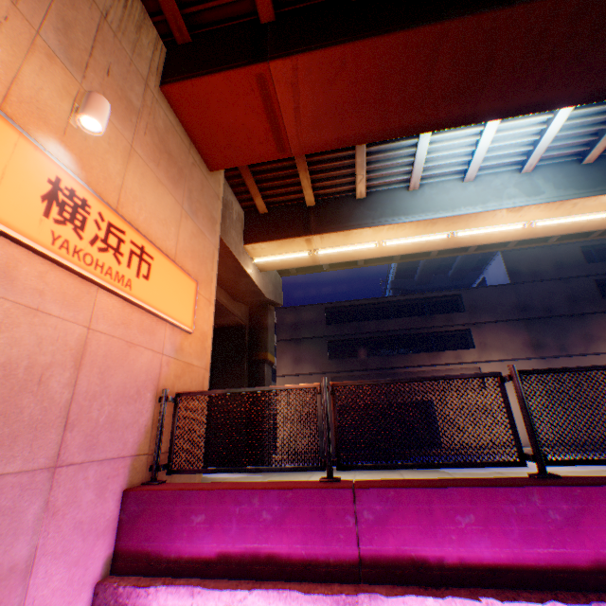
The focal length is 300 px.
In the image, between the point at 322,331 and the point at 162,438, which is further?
the point at 322,331

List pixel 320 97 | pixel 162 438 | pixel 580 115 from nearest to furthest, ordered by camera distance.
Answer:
pixel 162 438
pixel 320 97
pixel 580 115

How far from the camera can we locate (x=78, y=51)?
3936 millimetres

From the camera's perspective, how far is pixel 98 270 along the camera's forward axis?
148 inches

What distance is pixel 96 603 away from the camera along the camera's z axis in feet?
10.9

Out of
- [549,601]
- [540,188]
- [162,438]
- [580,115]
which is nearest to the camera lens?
[549,601]

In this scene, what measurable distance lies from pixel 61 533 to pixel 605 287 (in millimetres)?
33562

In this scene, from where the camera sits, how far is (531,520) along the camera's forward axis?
3.10 meters

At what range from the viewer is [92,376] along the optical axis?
11.9 feet

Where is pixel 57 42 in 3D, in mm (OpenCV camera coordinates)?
(-2952, -3134, 3641)

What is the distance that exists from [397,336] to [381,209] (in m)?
16.9

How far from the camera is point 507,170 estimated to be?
997 centimetres

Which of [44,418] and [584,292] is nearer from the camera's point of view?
[44,418]

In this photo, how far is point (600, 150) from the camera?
9.07 meters

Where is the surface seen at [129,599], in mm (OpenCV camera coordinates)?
(-1883, 3217, 3283)

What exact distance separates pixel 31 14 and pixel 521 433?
2761 cm

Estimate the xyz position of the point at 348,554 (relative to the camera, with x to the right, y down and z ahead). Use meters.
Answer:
(0.49, 2.70, 3.26)

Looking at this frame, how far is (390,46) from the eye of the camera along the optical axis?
528 centimetres

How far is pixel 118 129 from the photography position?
14.9 feet

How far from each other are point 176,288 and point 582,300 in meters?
29.3

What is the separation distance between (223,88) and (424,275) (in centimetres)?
4669

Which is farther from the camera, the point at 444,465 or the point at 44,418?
the point at 444,465

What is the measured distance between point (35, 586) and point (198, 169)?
23.4ft
